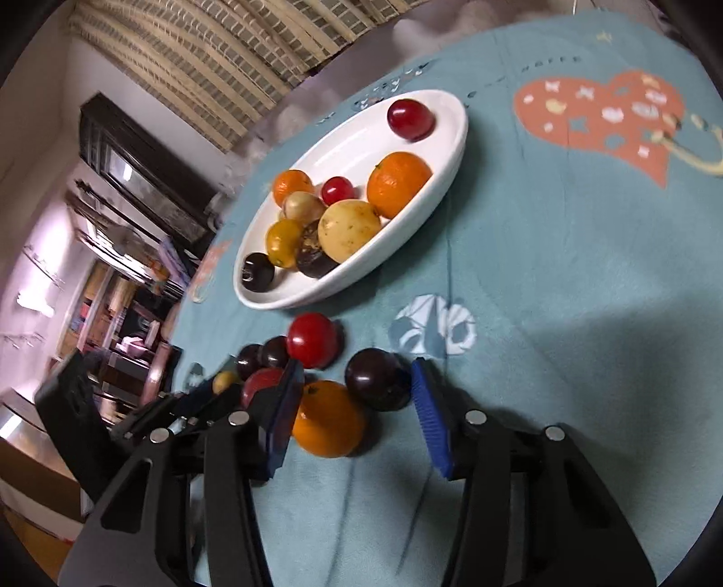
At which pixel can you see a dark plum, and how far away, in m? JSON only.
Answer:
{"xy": [377, 379], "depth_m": 0.111}

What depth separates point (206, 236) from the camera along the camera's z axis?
153.5 centimetres

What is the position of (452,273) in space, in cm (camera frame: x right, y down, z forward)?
(4.8, -1.1, 13.5)

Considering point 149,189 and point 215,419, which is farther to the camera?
point 149,189

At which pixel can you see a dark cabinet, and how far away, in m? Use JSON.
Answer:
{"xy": [136, 167], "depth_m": 1.056}

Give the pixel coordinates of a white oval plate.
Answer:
(448, 149)

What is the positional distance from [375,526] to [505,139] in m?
0.240

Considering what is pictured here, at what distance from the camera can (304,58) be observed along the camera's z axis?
24.47 inches

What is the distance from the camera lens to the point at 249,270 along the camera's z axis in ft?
0.712

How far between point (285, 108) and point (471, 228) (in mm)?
1156

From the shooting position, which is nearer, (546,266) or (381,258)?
(546,266)

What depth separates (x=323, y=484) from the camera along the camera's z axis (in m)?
0.121

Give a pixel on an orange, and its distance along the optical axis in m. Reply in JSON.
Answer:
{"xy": [328, 418], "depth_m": 0.109}

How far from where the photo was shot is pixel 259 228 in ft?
0.996

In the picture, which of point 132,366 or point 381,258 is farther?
point 132,366

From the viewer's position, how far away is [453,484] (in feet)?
0.282

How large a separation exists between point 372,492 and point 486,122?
25.4 cm

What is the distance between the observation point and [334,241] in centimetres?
14.9

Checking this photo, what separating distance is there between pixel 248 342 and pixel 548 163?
0.886ft

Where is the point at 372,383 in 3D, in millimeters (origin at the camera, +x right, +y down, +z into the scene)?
(6, 37, 111)

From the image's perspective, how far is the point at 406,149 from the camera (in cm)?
22.0
